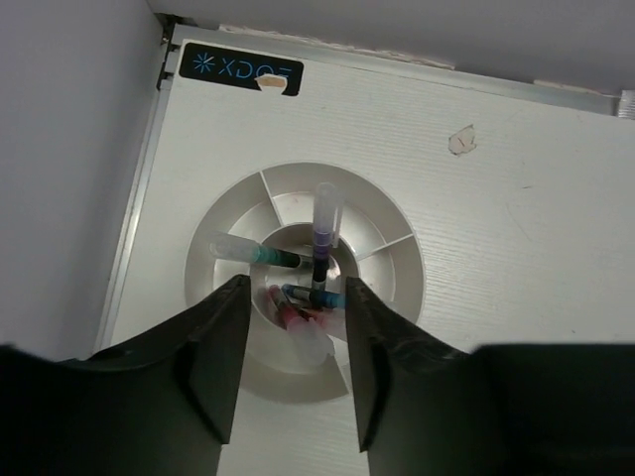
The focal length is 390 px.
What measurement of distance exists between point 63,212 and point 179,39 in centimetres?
20.2

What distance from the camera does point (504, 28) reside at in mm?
320

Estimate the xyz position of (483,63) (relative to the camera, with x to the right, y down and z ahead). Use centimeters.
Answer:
(16.6, -17.0, 36.8)

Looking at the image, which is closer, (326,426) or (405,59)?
(326,426)

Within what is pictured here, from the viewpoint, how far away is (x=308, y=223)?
0.700 feet

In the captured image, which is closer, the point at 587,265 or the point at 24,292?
the point at 24,292

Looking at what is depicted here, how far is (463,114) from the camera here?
1.155ft

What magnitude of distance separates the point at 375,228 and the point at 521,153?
0.181m

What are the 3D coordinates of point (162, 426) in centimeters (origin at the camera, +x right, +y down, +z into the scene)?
(-2.7, 3.4, 7.0)

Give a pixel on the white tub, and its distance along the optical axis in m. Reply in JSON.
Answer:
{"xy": [382, 213], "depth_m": 0.255}

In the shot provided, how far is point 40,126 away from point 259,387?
0.748 feet

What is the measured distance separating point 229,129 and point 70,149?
0.126 meters

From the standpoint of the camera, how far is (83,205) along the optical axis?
1.056ft

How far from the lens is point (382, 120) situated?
35.0 cm

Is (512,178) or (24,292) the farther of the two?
(512,178)

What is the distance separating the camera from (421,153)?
347 mm

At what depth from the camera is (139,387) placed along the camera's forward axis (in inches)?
2.43

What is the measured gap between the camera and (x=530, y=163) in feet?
1.139
